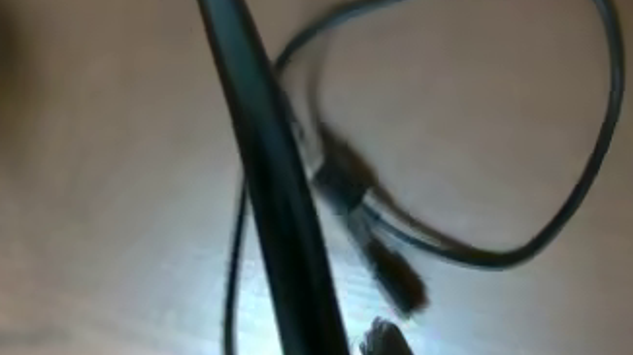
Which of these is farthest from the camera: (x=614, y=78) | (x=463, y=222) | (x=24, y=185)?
(x=24, y=185)

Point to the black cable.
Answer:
(346, 183)

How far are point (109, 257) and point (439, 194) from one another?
0.151 m

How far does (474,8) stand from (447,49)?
18 mm

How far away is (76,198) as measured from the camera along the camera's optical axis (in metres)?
0.290

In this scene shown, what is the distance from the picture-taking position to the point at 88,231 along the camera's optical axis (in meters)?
0.291

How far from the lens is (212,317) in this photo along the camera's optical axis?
0.282 m

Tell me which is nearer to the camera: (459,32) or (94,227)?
(459,32)

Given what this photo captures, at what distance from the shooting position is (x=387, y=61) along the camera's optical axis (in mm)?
248

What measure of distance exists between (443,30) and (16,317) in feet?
0.778

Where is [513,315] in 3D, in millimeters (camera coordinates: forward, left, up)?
(250, -79, -55)

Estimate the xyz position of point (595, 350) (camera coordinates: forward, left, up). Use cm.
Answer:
(24.5, -11.0, -6.8)

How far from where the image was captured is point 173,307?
0.937ft

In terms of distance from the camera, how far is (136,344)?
0.293m

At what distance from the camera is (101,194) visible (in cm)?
28.6

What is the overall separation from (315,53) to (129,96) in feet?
0.280

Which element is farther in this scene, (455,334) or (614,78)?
(455,334)

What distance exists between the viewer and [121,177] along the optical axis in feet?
0.928
